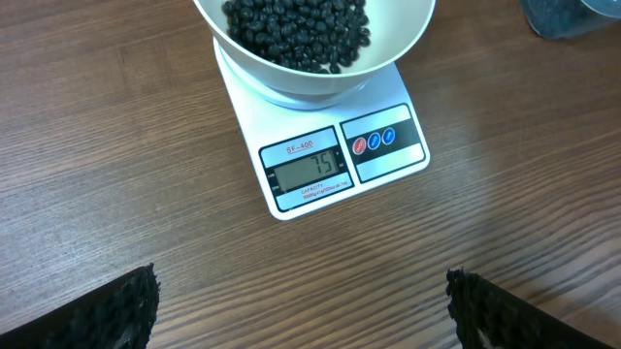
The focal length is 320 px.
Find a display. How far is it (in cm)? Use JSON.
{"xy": [307, 170], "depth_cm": 26.0}
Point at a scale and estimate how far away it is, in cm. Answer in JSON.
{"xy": [337, 144], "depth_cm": 26.7}
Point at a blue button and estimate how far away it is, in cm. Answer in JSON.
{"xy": [389, 135], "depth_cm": 27.7}
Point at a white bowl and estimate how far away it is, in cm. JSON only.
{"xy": [400, 17], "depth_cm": 24.1}
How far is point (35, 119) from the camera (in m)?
0.252
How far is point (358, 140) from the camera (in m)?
0.271
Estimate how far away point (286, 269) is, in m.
0.261
